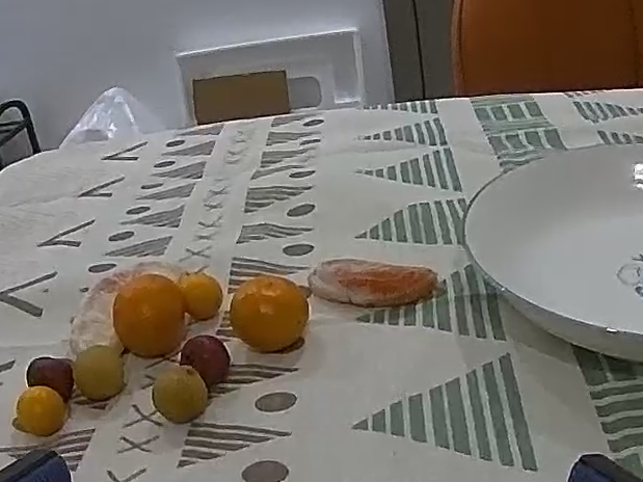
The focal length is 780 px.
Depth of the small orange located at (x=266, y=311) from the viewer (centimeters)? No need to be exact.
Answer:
That's 37 centimeters.
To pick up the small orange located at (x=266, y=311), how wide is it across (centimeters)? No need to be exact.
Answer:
That'd be about 4 centimeters.
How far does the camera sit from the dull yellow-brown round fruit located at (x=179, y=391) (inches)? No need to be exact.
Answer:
I'd estimate 13 inches.
